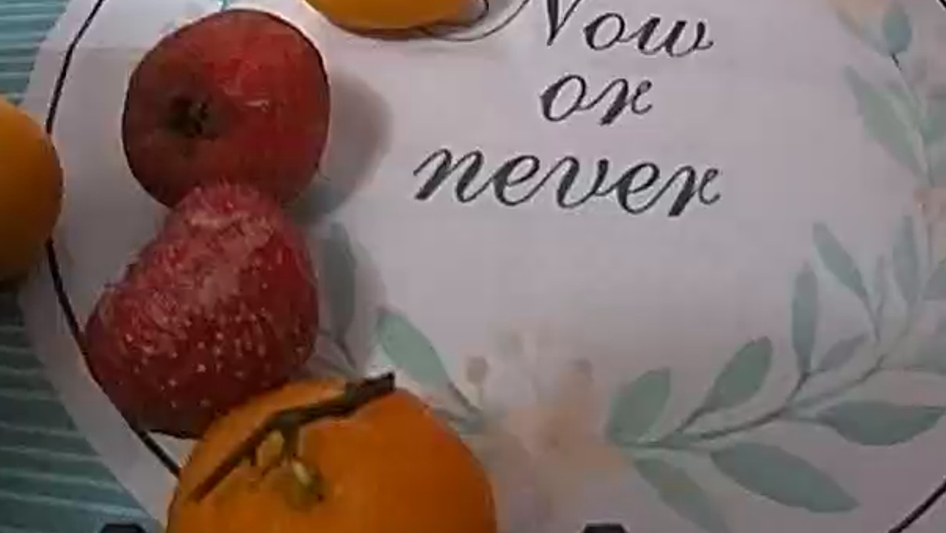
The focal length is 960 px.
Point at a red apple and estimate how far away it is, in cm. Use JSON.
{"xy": [231, 95], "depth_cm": 13.7}
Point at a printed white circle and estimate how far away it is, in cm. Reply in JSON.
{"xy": [712, 238], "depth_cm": 15.4}
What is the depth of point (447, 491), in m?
0.11
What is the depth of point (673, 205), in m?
0.16
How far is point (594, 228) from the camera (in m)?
0.16
